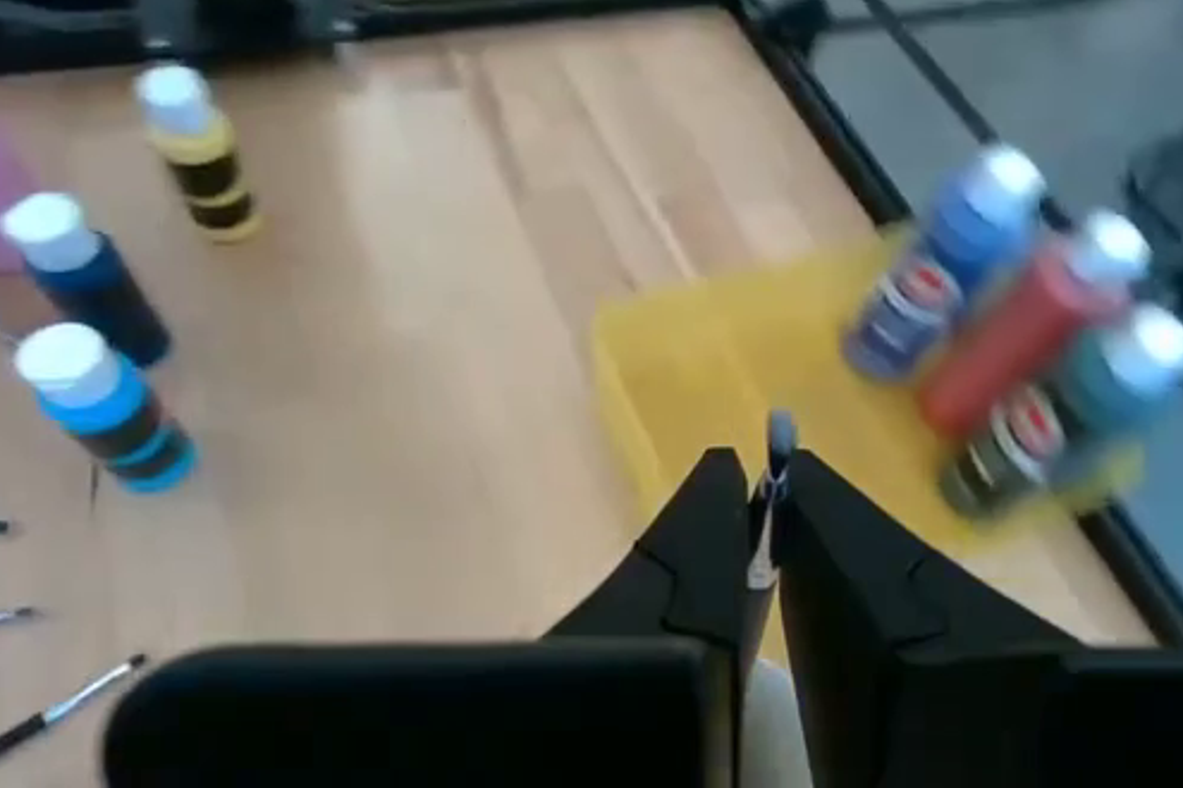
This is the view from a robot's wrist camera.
### The arm nudges the red bottle near (x=1069, y=290) directly toward the black-labelled paint bottle near (x=99, y=397). In which image direction does the red bottle near (x=1069, y=290) move, right or left? Return JSON.
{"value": "left"}

### If the red bottle near (x=1069, y=290) and the black-labelled paint bottle near (x=99, y=397) swapped places, would the red bottle near (x=1069, y=290) end up farther left in the picture? Return JSON.
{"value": "yes"}

